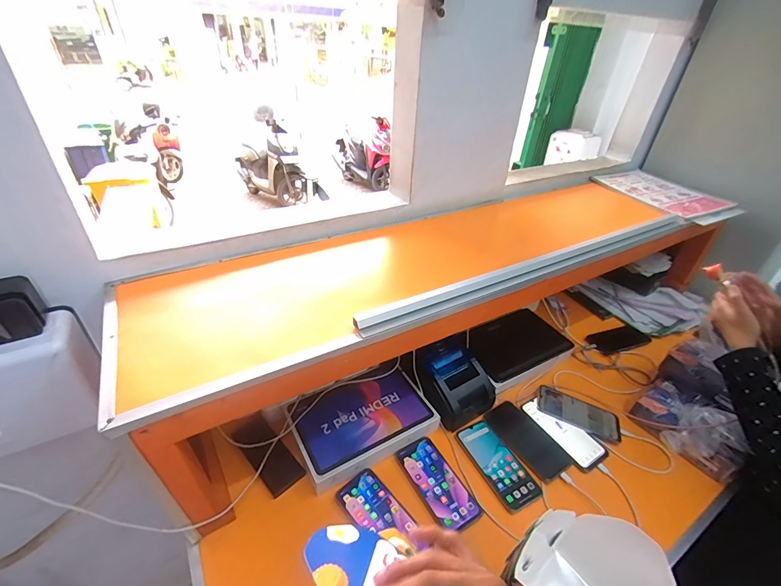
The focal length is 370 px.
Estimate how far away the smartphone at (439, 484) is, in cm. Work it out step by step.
Edge pixels: (408, 445), (468, 526)
True size parallel to the image plane ≈ 18.1 cm
Apparent size = √((468 − 408)² + (526 − 445)²) = 101 px
Depth = focal length × true size ÷ apparent size = 370 × 18.1 ÷ 101 = 66.3 cm
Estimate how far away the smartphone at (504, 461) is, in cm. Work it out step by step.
Edge pixels: (470, 426), (528, 504)
True size parallel to the image plane ≈ 18.4 cm
Apparent size = √((528 − 470)² + (504 − 426)²) = 97 px
Depth = focal length × true size ÷ apparent size = 370 × 18.4 ÷ 97 = 70.2 cm
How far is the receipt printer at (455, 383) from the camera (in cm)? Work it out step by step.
Edge pixels: (430, 344), (474, 418)
True size parallel to the image plane ≈ 18.3 cm
Apparent size = √((474 − 430)² + (418 − 344)²) = 86 px
Depth = focal length × true size ÷ apparent size = 370 × 18.3 ÷ 86 = 78.7 cm
